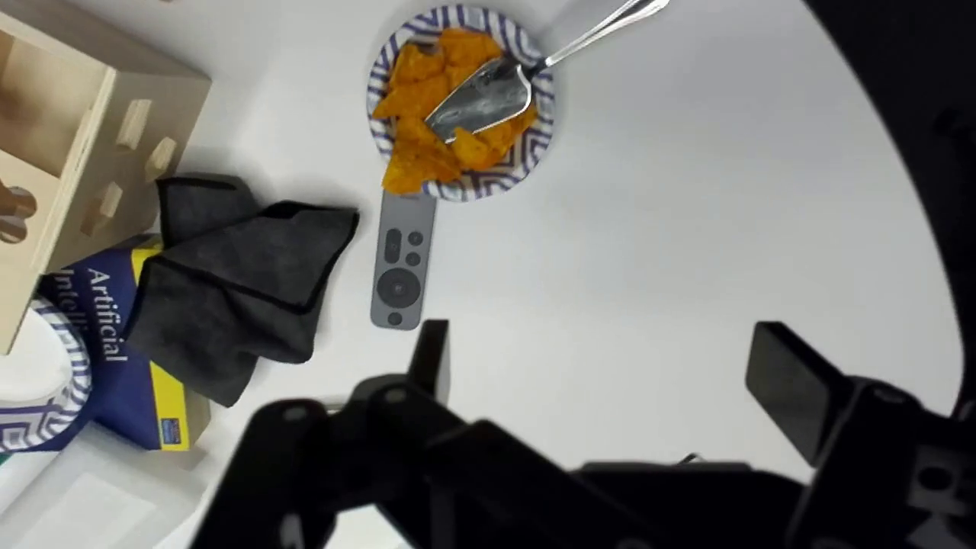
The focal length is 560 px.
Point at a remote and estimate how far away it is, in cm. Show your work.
Location: (400, 264)
Edge pixels: (376, 257), (428, 264)
Size in the image = √((428 − 376)² + (264 − 257)²) = 52 px
True size ≈ 4.8 cm
Depth = focal length × true size / size in the image = 560 × 4.8 / 52 = 51.7 cm
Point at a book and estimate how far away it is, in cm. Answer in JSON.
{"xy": [107, 343], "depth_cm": 47.2}
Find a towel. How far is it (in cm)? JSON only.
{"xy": [237, 283], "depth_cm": 45.6}
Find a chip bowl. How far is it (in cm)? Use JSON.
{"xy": [419, 100], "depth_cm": 43.9}
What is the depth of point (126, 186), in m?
0.402
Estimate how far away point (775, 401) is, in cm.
14.6
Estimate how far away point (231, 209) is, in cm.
45.3
